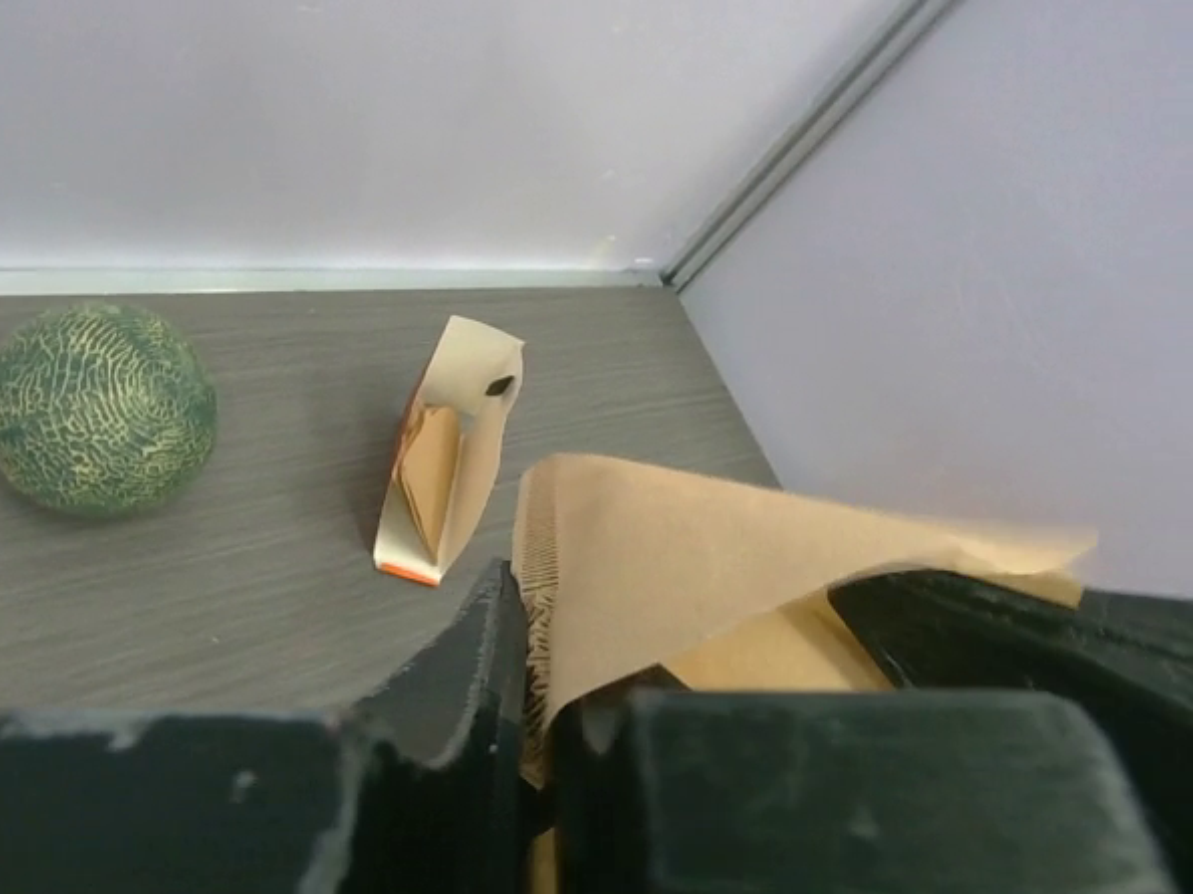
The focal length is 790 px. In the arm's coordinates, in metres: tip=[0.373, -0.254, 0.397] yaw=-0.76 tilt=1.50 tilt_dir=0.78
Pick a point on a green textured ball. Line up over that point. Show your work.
Green textured ball: pixel (97, 392)
Where the gripper would land: (204, 878)
Error right in the picture ≈ -0.119 m
Error up in the picture ≈ 0.198 m
Picture right, in the arm's axes = (cos(yaw), sin(yaw)) = (cos(-0.76), sin(-0.76)) = (0.725, -0.689)
Picture up, in the arm's axes = (-sin(yaw), cos(yaw)) = (0.689, 0.725)
Move = error right × picture right + error up × picture up = -0.119 × (0.725, -0.689) + 0.198 × (0.689, 0.725) = (0.050, 0.226) m
New position = tip + move = (0.373, -0.254) + (0.050, 0.226) = (0.423, -0.028) m
Distance to move = √(0.050² + 0.226²) = 0.231 m
Lined up already (within 0.02 m)? 0.231 ≥ 0.02, so no
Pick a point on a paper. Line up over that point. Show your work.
Paper: pixel (466, 390)
Where the gripper would land: (204, 878)
Error right in the picture ≈ 0.088 m
Error up in the picture ≈ 0.305 m
Picture right, in the arm's axes = (cos(yaw), sin(yaw)) = (cos(-0.76), sin(-0.76)) = (0.725, -0.689)
Picture up, in the arm's axes = (-sin(yaw), cos(yaw)) = (0.689, 0.725)
Move = error right × picture right + error up × picture up = 0.088 × (0.725, -0.689) + 0.305 × (0.689, 0.725) = (0.274, 0.160) m
New position = tip + move = (0.373, -0.254) + (0.274, 0.160) = (0.647, -0.094) m
Distance to move = √(0.274² + 0.160²) = 0.317 m
Lined up already (within 0.02 m)? 0.317 ≥ 0.02, so no
